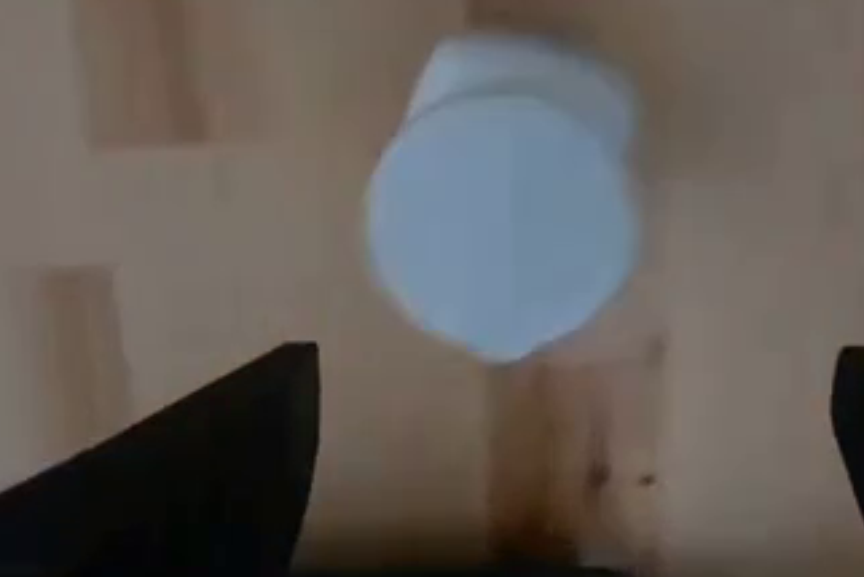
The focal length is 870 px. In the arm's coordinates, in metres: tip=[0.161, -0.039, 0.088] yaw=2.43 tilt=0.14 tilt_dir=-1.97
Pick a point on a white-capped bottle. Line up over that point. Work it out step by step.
White-capped bottle: at (505, 226)
Going straight down, the gripper lands at: (589, 335)
Offset right in the image ≈ -0.013 m
Offset up in the image ≈ 0.017 m
Image right, in the arm's axes = (cos(yaw), sin(yaw)) = (cos(2.43), sin(2.43)) = (-0.757, 0.653)
Image up, in the arm's axes = (-sin(yaw), cos(yaw)) = (-0.653, -0.757)
Move = offset right × image right + offset up × image up = -0.013 × (-0.757, 0.653) + 0.017 × (-0.653, -0.757) = (-0.001, -0.021) m
Goal = tip + move = (0.161, -0.039) + (-0.001, -0.021) = (0.160, -0.060) m
Length of the move = √((-0.001)² + (-0.021)²) = 0.021 m
Lined up to begin with (within 0.02 m)? 0.021 ≥ 0.02, so no
